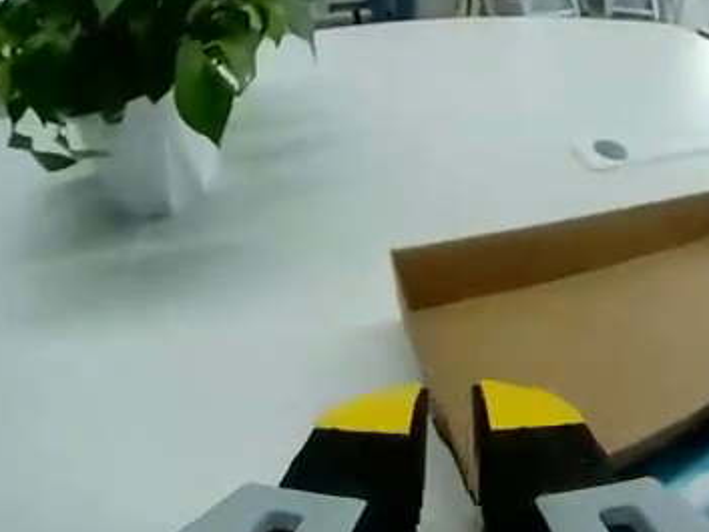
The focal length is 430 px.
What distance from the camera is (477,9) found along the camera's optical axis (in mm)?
2230

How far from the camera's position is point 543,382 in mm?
172

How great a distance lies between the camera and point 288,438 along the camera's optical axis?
237 millimetres

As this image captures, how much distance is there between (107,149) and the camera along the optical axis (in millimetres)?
325

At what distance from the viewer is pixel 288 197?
39.8 cm

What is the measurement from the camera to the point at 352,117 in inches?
19.52

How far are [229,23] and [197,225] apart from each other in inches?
7.22

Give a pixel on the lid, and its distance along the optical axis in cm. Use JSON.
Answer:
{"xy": [627, 322], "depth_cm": 19.3}

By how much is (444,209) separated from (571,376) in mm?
214

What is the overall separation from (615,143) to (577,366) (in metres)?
0.345

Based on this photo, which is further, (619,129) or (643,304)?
(619,129)

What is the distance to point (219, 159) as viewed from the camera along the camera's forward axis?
46.3cm

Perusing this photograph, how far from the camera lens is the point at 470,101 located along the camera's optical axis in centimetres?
49.9

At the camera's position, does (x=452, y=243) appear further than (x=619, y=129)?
No

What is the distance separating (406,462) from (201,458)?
0.201 metres

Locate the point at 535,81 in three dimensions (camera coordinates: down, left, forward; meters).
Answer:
(-0.267, -0.257, 0.532)

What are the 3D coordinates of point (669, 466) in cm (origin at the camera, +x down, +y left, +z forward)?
(11.0, -14.5, 15.1)

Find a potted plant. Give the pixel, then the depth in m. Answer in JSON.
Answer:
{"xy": [125, 21], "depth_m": 0.233}

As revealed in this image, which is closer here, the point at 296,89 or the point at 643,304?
the point at 643,304
